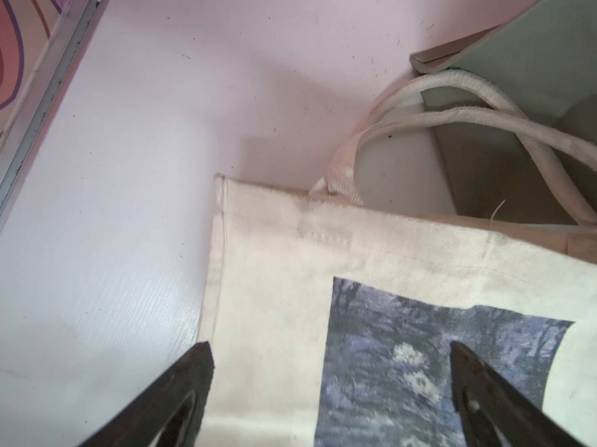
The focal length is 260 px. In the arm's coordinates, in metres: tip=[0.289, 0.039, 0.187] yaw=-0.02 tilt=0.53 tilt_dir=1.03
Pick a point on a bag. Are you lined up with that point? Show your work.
Bag: pixel (344, 290)
Where the gripper would land: (294, 293)
Error right in the picture ≈ 0.032 m
Error up in the picture ≈ 0.002 m
Picture right, in the arm's axes = (cos(yaw), sin(yaw)) = (cos(-0.02), sin(-0.02)) = (1.000, -0.020)
Picture up, in the arm's axes = (-sin(yaw), cos(yaw)) = (0.020, 1.000)
Move = error right × picture right + error up × picture up = 0.032 × (1.000, -0.020) + 0.002 × (0.020, 1.000) = (0.032, 0.001) m
Target = tip + move = (0.289, 0.039) + (0.032, 0.001) = (0.321, 0.040) m
Length of the move = √(0.032² + 0.001²) = 0.032 m
Lined up (within 0.02 m)? 0.032 ≥ 0.02, so no
